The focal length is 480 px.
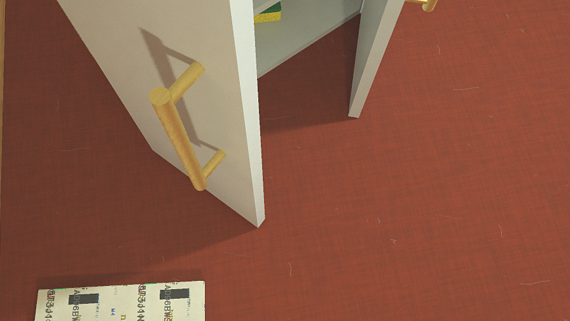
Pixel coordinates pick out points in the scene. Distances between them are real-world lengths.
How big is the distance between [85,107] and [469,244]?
515mm

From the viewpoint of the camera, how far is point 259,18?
0.66 meters

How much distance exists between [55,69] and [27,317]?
12.53 inches

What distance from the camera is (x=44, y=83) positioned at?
635 mm

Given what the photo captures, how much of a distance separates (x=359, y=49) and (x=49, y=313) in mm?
479

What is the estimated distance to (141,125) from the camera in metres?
0.52

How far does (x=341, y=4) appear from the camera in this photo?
26.72 inches

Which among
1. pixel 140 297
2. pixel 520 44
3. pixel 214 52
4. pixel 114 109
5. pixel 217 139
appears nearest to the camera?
pixel 214 52

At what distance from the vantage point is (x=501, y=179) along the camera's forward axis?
604 mm

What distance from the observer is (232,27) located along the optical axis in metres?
0.20

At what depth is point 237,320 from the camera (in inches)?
21.15

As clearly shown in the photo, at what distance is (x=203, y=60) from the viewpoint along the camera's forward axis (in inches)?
9.99

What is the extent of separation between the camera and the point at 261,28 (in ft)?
2.17

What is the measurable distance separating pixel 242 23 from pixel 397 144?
0.44 metres

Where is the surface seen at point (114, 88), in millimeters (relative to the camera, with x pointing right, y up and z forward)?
(-161, 68, 449)

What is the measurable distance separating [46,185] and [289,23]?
381 mm

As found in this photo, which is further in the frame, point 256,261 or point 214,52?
point 256,261

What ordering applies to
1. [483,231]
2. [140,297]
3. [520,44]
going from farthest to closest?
[520,44] → [483,231] → [140,297]

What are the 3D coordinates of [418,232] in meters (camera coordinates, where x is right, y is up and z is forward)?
(0.162, -0.087, 0.578)

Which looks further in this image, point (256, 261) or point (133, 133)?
point (133, 133)

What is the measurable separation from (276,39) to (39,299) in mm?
432

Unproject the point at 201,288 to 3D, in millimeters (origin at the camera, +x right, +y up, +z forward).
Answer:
(-93, -144, 534)

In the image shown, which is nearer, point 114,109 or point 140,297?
point 140,297
